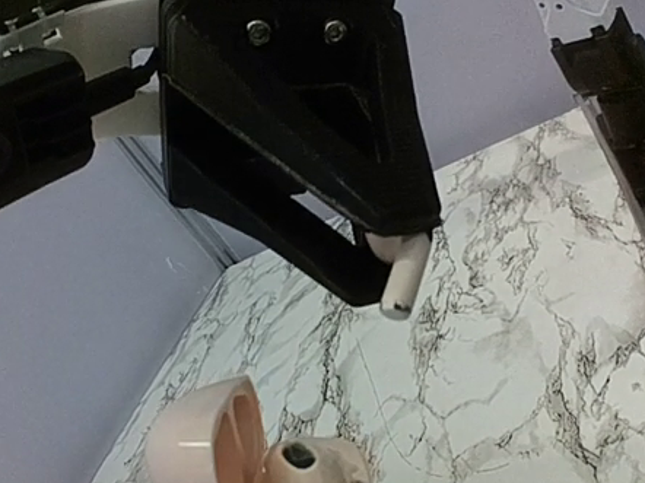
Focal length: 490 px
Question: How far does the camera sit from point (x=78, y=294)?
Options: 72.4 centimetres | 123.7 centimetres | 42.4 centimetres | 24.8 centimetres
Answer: 72.4 centimetres

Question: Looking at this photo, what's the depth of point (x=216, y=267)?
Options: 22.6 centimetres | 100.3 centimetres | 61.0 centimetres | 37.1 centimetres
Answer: 100.3 centimetres

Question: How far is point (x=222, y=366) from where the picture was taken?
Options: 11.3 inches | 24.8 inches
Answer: 24.8 inches

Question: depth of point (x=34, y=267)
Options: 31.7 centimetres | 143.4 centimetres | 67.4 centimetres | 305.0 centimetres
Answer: 67.4 centimetres

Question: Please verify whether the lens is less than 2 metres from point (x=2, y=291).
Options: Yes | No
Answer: Yes

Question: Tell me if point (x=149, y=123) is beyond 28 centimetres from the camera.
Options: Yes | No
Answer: No

